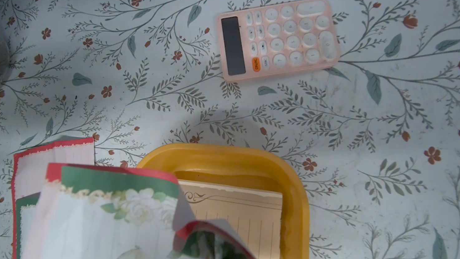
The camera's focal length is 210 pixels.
Input: Okay, and how long is the pink calculator?
Output: 0.141 meters.
Input: How broad is the pink calculator?
Output: 0.087 meters.
Input: What's the depth to the pink calculator?
Output: 0.257 meters.
